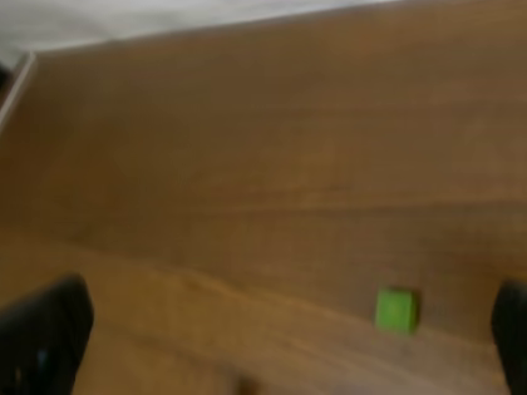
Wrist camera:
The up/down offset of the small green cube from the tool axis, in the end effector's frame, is 18.2 cm down.
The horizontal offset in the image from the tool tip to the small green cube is 8.3 cm to the right.
